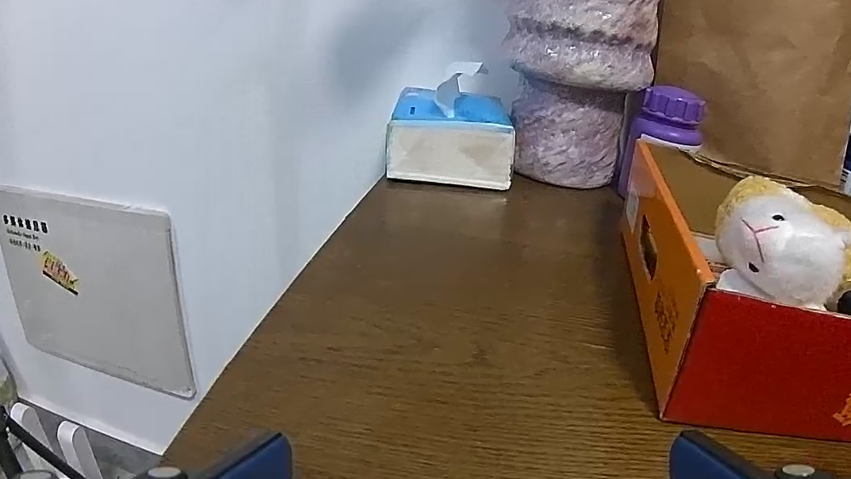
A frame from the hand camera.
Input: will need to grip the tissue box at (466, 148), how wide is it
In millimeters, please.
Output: 99
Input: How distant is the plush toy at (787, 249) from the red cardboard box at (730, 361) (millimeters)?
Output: 66
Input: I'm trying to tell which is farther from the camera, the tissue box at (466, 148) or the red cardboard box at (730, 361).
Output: tissue box
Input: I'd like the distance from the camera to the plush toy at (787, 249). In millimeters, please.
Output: 251
